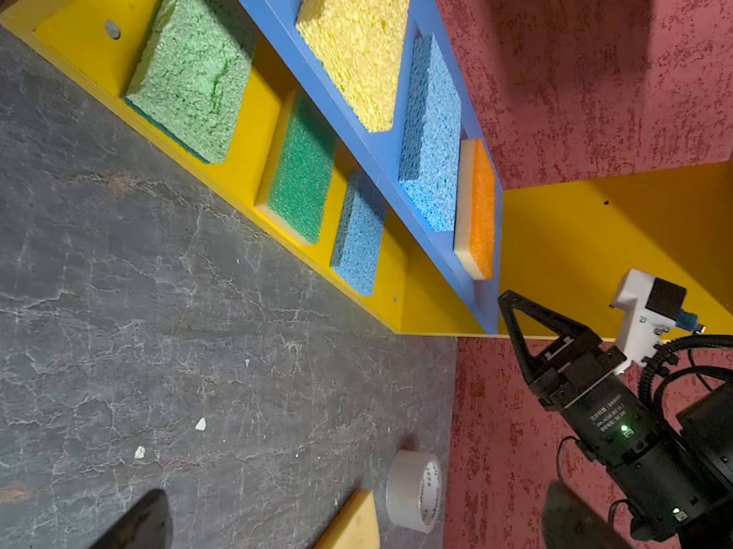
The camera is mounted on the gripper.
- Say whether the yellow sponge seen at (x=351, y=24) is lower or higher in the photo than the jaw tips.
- Higher.
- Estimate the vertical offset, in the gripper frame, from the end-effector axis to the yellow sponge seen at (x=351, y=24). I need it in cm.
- Up: 9.4 centimetres.
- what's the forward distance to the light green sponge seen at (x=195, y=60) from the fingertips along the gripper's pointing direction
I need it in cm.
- 25.4 centimetres.
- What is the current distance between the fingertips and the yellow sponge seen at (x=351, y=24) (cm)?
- 20.2 centimetres.
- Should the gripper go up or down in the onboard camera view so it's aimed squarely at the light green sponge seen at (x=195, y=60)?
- Up.
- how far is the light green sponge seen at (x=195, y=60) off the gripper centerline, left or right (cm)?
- Left: 10.5 centimetres.
